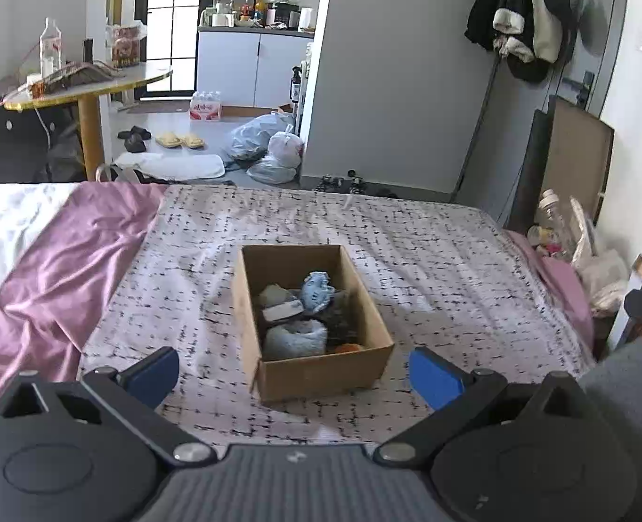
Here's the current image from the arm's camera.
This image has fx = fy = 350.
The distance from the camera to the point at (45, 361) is 36.4 cm.
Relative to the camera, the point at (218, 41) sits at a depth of 224.1 cm.
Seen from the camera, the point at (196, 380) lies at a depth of 40.5 cm.
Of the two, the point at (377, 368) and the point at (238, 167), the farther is the point at (238, 167).
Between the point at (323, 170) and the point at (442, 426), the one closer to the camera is the point at (442, 426).
